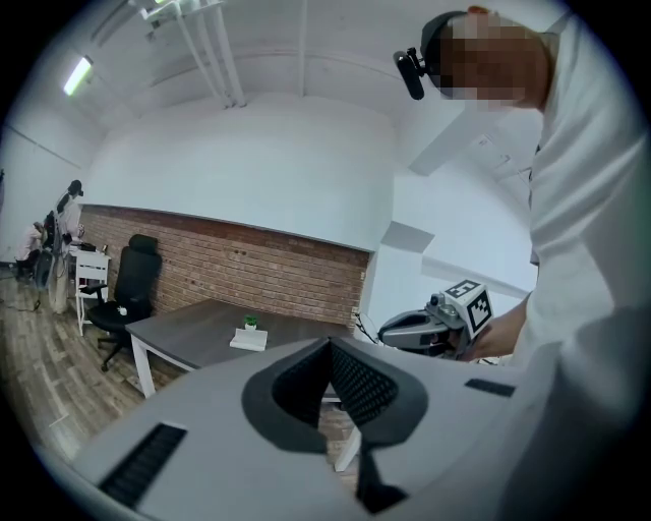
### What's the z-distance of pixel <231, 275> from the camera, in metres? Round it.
1.19 m

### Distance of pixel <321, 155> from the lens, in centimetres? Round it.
120 cm

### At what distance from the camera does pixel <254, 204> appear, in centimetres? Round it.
111 cm

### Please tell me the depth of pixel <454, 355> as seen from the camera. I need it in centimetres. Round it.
19 cm

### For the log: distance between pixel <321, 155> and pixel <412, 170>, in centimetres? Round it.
78 cm

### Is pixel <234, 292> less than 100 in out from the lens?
yes

